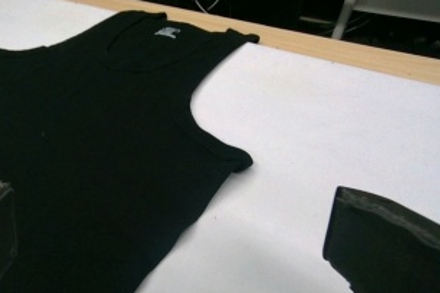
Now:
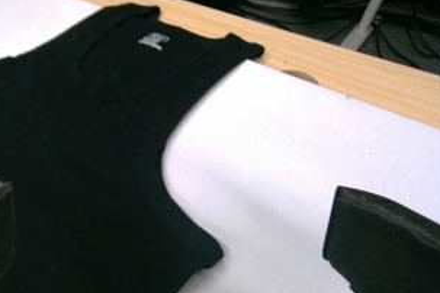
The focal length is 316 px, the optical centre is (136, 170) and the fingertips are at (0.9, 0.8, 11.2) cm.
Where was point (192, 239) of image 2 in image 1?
[224, 152]
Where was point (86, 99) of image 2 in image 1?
[117, 71]
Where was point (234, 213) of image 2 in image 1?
[255, 136]
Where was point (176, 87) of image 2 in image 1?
[193, 61]
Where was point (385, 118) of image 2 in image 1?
[363, 74]
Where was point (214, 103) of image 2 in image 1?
[226, 70]
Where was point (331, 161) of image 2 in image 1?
[327, 102]
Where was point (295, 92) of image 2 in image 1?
[290, 60]
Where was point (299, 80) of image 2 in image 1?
[292, 53]
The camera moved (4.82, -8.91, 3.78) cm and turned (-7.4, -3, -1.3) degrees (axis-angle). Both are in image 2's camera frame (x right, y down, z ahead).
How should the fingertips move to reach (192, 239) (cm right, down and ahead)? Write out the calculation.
Same point in image 1: (224, 152)
Lens distortion: small
With the camera's turn undone = (224, 152) rotated by (7.4, 3, 1.3) degrees = (245, 112)
Parallax in y = 112 - 239 = -127 px
Pixels from centre = 112 - 170 = -58 px
Depth = (focal length * move down - pixels from centre * move ahead) / parallax = (316 * (-8.91) - (-58) * 3.78) / (-127) = (-2815.56 - (-219.24)) / (-127) = -2596.32 / (-127) = 20.4 cm
Right of the camera = (x - centre x) * depth / focal length = (192 - 136) * 20.4 / 316 = 3.6 cm
Down from the camera = (y - centre y) * depth / focal length = (239 - 170) * 20.4 / 316 = 4.5 cm
From the fingertips = (right, down, depth) - fingertips = (3.6, 4.5, 20.4) - (0.9, 0.8, 11.2) = (2.7, 3.7, 9.2) cm
Between the fingers? no
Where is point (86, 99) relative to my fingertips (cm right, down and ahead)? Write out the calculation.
Same point in image 1: (117, 71)
Lens distortion: small
With the camera's turn undone = (117, 71) rotated by (7.4, 3, 1.3) degrees = (136, 24)
Parallax in y = 24 - 99 = -75 px
Pixels from centre = 24 - 170 = -146 px
Depth = (focal length * move down - pixels from centre * move ahead) / parallax = (316 * (-8.91) - (-146) * 3.78) / (-75) = (-2815.56 - (-551.88)) / (-75) = -2263.68 / (-75) = 30.2 cm
Right of the camera = (x - centre x) * depth / focal length = (86 - 136) * 30.2 / 316 = -4.8 cm
Down from the camera = (y - centre y) * depth / focal length = (99 - 170) * 30.2 / 316 = -6.8 cm
From the fingertips = (right, down, depth) - fingertips = (-4.8, -6.8, 30.2) - (0.9, 0.8, 11.2) = (-5.7, -7.6, 19.0) cm
Between the fingers? no
